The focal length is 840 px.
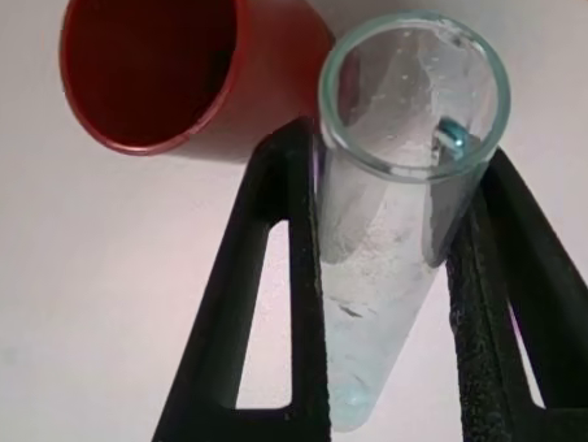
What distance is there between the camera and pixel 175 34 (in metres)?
0.356

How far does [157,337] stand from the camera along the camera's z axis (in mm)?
403

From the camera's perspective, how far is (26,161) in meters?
0.448

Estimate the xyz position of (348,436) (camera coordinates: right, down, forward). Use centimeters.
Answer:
(2.3, 8.9, 35.3)

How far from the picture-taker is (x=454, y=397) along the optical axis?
0.331 metres

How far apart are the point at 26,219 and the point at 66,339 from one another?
0.069 m

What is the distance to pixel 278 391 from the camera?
14.43 inches

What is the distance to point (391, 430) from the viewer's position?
34.3cm

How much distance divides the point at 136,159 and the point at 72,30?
0.108 m

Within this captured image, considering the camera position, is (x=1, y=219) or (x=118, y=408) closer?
(x=118, y=408)

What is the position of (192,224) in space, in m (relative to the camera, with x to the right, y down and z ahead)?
(-0.047, 0.001, 0.394)

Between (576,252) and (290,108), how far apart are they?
0.394ft

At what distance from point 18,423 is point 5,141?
150mm

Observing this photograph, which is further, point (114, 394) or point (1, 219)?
point (1, 219)

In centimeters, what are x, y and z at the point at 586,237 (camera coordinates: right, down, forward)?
(10.8, 0.6, 30.9)

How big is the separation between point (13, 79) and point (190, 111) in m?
0.141

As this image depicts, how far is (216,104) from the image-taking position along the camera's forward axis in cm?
27.7

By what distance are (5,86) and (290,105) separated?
21.1 centimetres

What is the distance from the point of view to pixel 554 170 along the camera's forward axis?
314mm

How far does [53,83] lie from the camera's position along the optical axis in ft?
1.444
